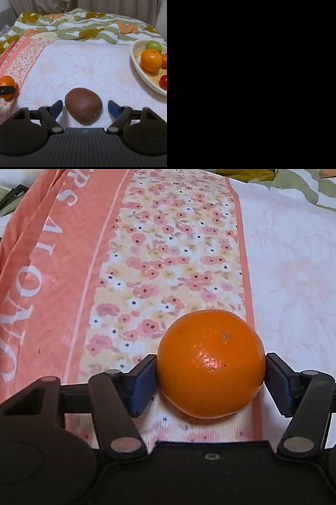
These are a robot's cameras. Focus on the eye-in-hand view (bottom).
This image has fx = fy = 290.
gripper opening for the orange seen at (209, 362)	2.1 inches
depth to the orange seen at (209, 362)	4.9 inches
